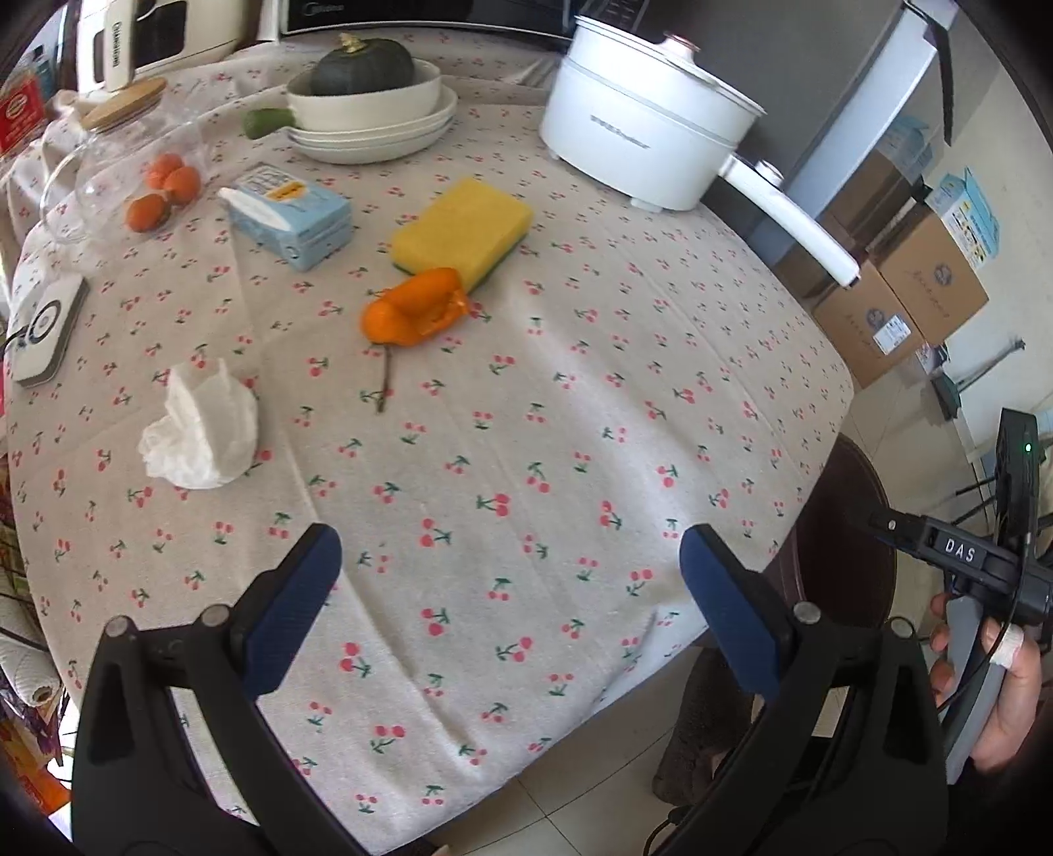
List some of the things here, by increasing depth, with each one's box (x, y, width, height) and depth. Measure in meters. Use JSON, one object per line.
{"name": "crumpled white tissue", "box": [138, 359, 120, 130], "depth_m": 0.145}
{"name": "blue tissue pack", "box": [219, 163, 133, 108], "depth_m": 0.209}
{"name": "orange pepper", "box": [360, 267, 109, 79], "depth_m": 0.220}
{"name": "yellow sponge", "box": [390, 178, 142, 114], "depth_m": 0.245}
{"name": "white bowl", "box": [287, 59, 155, 73], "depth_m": 0.251}
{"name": "white plate", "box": [292, 120, 160, 45], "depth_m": 0.285}
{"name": "white electric pot", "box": [540, 16, 319, 270], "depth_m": 0.294}
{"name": "white bowl", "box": [288, 86, 170, 61], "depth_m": 0.303}

